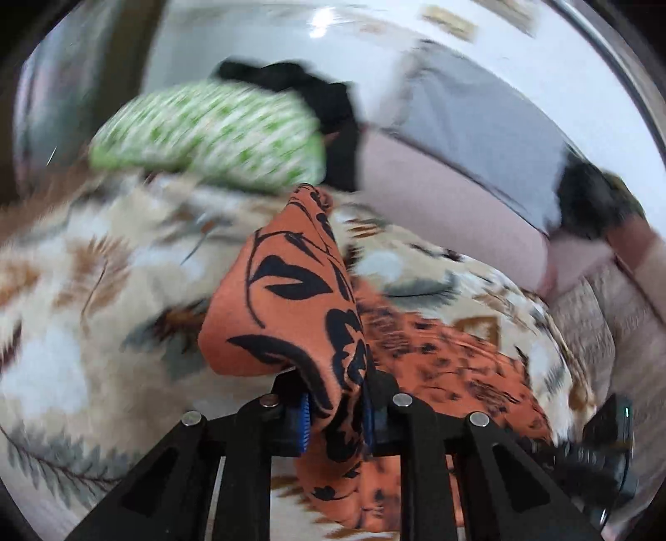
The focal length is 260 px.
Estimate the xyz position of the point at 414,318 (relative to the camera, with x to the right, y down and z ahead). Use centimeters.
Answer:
(11.4, 4.5, 33.6)

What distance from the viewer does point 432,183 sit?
1.791ft

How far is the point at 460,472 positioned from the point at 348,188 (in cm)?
54.8

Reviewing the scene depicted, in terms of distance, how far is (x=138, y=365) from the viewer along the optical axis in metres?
0.174

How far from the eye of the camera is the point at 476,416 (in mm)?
65

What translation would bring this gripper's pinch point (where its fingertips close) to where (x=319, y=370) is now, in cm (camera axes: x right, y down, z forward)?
(-0.4, -0.8, -5.2)

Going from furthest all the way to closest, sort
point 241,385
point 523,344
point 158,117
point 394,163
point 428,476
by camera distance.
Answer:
point 394,163
point 523,344
point 158,117
point 241,385
point 428,476

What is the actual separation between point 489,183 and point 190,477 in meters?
0.809

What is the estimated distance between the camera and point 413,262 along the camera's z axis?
482 mm

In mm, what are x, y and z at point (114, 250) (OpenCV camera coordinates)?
(-293, -48, 250)

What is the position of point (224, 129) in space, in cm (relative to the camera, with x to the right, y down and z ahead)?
(-18.9, -27.7, 36.2)

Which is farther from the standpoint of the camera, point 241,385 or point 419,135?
point 419,135

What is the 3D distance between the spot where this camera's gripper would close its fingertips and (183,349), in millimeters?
163

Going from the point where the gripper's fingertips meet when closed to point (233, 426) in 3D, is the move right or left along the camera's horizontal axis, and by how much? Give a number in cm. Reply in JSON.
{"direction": "left", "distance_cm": 2.9}

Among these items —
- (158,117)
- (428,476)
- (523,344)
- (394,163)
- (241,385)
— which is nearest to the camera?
(428,476)

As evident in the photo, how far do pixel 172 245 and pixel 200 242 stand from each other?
0.041m

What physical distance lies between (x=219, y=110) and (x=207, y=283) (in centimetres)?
33.4

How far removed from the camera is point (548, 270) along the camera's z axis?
1.938ft

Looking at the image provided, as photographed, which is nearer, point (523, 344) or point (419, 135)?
point (523, 344)

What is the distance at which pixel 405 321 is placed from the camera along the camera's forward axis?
0.326 meters

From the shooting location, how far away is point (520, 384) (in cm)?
27.8

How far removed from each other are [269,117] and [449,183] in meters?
0.445

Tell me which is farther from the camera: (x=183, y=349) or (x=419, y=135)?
(x=419, y=135)

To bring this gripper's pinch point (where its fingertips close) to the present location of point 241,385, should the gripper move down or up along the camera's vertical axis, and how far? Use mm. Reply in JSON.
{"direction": "down", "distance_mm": 54}

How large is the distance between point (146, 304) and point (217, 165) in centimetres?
29.2

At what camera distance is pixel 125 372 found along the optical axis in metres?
0.162

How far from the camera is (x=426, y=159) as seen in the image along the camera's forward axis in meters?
0.574
